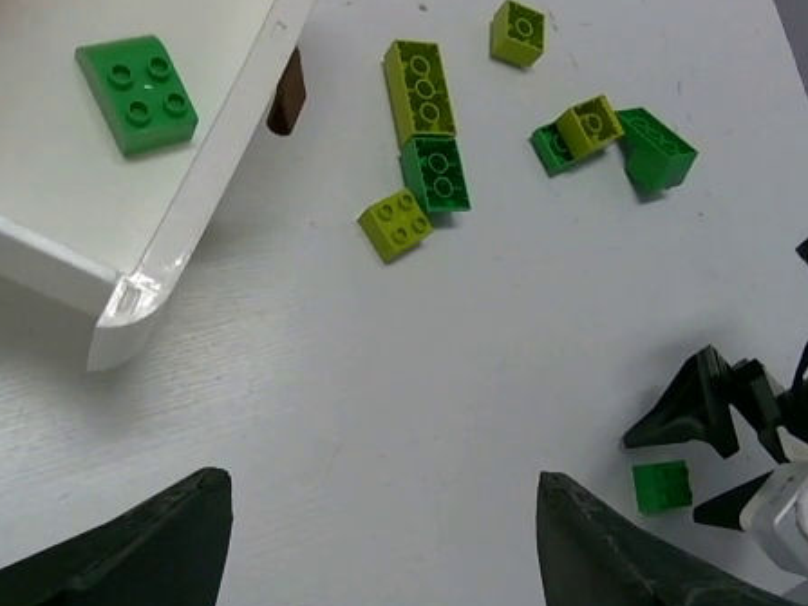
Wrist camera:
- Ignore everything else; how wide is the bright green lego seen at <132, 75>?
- roughly 3.4 cm
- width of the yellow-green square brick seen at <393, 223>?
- roughly 3.6 cm
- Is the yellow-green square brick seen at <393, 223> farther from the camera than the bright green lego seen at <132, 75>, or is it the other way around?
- the yellow-green square brick
